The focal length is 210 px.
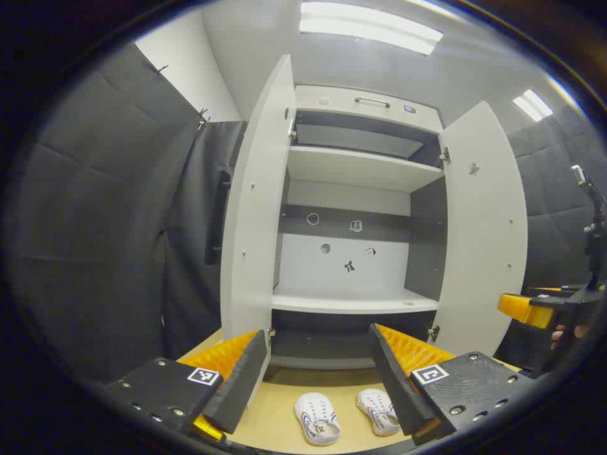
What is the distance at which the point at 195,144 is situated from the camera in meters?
1.069

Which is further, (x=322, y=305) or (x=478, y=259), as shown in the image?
(x=322, y=305)

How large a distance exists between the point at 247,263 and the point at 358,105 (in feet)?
2.056

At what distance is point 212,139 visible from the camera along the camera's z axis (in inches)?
42.32

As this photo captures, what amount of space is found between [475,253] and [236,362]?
1.718 ft

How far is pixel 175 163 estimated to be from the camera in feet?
3.218

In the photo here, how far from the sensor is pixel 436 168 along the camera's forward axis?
52.5 centimetres

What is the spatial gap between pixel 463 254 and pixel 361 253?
0.413m

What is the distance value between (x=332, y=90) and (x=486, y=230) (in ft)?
2.190

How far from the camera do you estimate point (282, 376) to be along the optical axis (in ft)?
1.567

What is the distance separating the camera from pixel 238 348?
0.114 m

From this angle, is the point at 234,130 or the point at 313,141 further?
the point at 234,130

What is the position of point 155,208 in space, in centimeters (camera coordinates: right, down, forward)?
(-79.6, -11.6, 86.8)

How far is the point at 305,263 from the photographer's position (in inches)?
30.27

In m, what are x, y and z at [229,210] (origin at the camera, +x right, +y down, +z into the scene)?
(-0.087, -0.023, 0.227)

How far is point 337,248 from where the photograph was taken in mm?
771

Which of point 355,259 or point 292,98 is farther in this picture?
point 355,259

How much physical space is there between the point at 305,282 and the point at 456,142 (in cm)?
78.0

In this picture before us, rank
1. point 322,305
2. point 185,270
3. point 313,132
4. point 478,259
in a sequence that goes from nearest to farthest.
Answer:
point 478,259 → point 322,305 → point 313,132 → point 185,270

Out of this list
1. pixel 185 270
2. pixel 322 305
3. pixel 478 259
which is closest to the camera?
pixel 478 259

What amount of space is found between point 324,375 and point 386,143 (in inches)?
38.92

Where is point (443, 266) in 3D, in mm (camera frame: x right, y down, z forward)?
(415, 134, 486)

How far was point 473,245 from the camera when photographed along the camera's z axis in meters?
0.363
